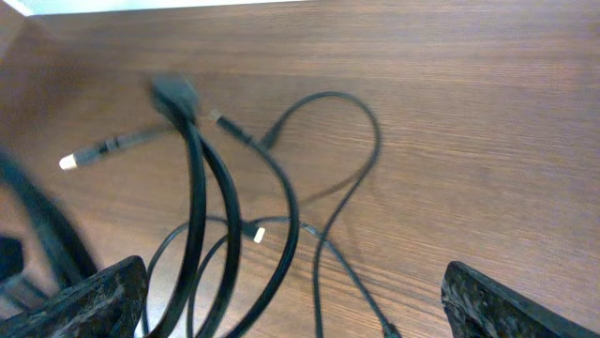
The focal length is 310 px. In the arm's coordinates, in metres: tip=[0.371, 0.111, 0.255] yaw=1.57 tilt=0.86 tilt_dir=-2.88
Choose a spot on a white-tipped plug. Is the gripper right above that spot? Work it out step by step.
White-tipped plug: at (258, 234)
Going straight down, the gripper lands at: (369, 289)
Offset right in the image ≈ -0.132 m
Offset up in the image ≈ 0.065 m
Image right, in the arm's axes = (cos(yaw), sin(yaw)) = (cos(1.57), sin(1.57)) = (0.001, 1.000)
Image up, in the arm's axes = (-sin(yaw), cos(yaw)) = (-1.000, 0.001)
Move = offset right × image right + offset up × image up = -0.132 × (0.001, 1.000) + 0.065 × (-1.000, 0.001) = (-0.065, -0.132) m
New position = tip + move = (0.371, 0.111) + (-0.065, -0.132) = (0.306, -0.021) m
Distance to move = √((-0.065)² + (-0.132)²) = 0.147 m
Lined up (within 0.02 m)? 0.147 ≥ 0.02, so no
